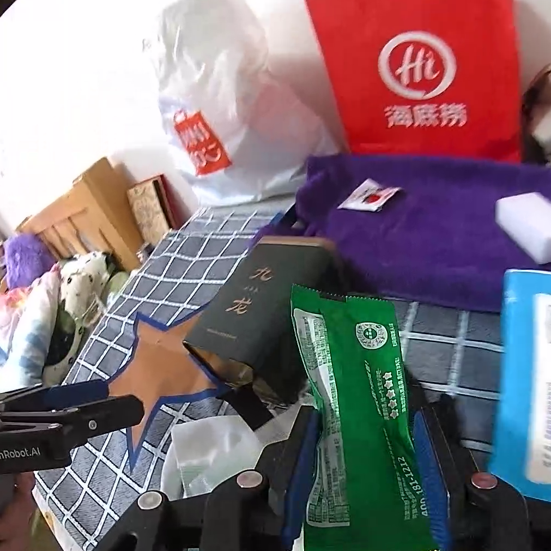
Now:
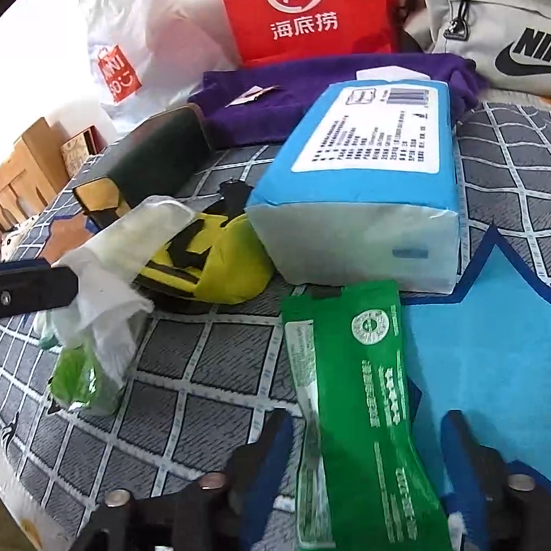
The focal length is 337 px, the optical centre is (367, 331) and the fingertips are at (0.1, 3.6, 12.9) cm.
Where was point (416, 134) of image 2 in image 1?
out of view
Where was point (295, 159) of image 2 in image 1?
[526, 455]
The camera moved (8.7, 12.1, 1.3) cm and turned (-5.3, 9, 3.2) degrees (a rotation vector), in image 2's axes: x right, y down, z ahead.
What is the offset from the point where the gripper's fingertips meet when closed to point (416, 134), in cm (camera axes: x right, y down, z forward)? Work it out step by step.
Same point in image 1: out of view, so can't triangulate
Depth: about 14.1 cm
Right of the camera: about 2.4 cm
Down from the camera: about -9.4 cm
From the fingertips = (right, down, depth) - fingertips = (2.4, -9.4, 14.1) - (0.1, 3.6, 12.9) = (2.3, -13.0, 1.2) cm
Between the fingers? no
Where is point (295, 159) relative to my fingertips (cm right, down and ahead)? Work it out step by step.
Same point in image 1: (526, 455)
Lens distortion: too large to triangulate
Depth: about 13.9 cm
Right of the camera: about -3.3 cm
Down from the camera: about -7.9 cm
From the fingertips = (right, down, depth) - fingertips = (-3.3, -7.9, 13.9) - (0.1, 3.6, 12.9) = (-3.4, -11.5, 1.0) cm
Between the fingers? no
